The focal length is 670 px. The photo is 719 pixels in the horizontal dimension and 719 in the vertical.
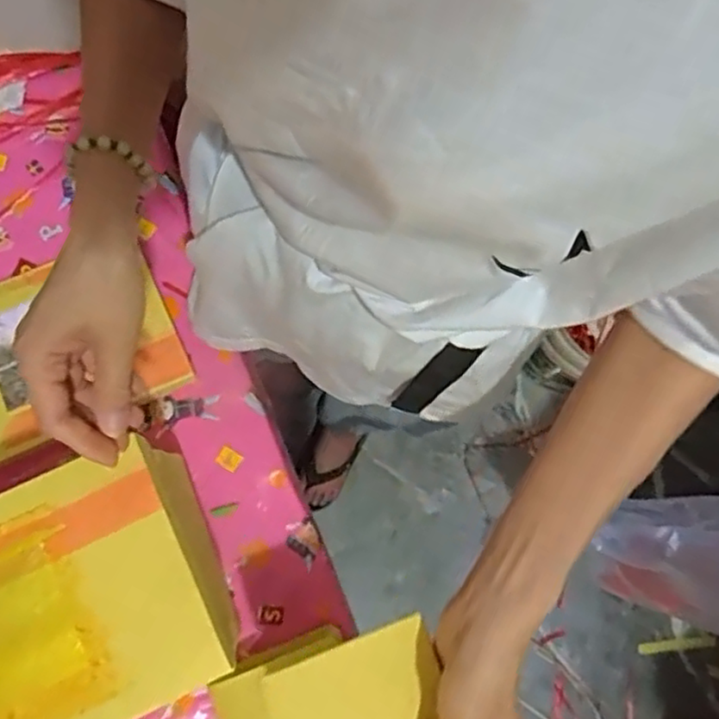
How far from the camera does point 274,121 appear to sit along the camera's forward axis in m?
0.32

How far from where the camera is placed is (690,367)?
392mm

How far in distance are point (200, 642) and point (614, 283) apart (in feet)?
1.03

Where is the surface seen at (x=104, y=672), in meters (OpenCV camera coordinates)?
(-0.157, 0.191, 0.400)

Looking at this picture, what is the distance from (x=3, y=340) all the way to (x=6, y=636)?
0.28m

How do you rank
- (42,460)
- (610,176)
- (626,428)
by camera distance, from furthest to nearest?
(42,460), (626,428), (610,176)

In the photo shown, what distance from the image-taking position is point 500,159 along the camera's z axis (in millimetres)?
239

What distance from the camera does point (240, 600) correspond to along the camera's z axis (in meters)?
0.59

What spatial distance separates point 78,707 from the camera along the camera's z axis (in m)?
0.39

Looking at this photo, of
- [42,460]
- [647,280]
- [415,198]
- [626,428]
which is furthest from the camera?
[42,460]

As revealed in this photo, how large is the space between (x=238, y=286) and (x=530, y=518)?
0.27 meters

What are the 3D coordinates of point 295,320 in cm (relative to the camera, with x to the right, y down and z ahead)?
(-5.0, -3.0, 50.2)

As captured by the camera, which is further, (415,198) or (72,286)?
(72,286)

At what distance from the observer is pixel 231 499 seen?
1.979ft

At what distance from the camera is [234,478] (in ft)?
2.00

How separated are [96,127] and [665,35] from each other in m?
0.30

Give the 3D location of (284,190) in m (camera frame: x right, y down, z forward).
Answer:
(-0.047, -0.102, 0.399)

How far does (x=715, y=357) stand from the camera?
0.38 m

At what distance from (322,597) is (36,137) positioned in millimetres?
531

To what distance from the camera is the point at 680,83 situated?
0.20 meters

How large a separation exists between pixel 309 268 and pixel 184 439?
244mm

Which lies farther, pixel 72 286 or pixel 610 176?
pixel 72 286

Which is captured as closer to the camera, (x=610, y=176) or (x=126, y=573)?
(x=610, y=176)
